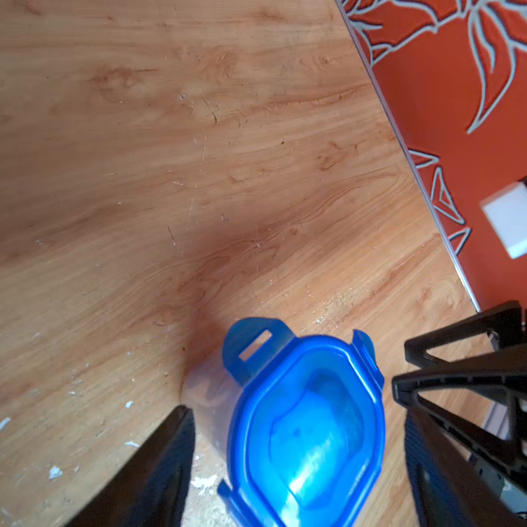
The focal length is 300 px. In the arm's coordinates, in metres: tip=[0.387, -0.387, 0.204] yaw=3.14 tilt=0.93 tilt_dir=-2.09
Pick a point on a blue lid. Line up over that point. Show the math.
Blue lid: pixel (307, 438)
Spot straight below the gripper: (246, 402)
Gap right in the image ~ 0.033 m
Gap up in the image ~ -0.018 m
Image right, in the arm's axes = (cos(yaw), sin(yaw)) = (cos(3.14), sin(3.14)) = (-1.000, 0.002)
Image up, in the arm's axes = (-sin(yaw), cos(yaw)) = (-0.002, -1.000)
Move = gap right * image right + gap up * image up = 0.033 * (-1.000, 0.002) + (-0.018) * (-0.002, -1.000) = (-0.033, 0.018) m
New position = tip + move = (0.387, -0.387) + (-0.033, 0.018) = (0.354, -0.369) m
Length of the move = sqrt((-0.033)**2 + 0.018**2) = 0.038 m
Lined up before moving (within 0.02 m)? 0.038 >= 0.02, so no
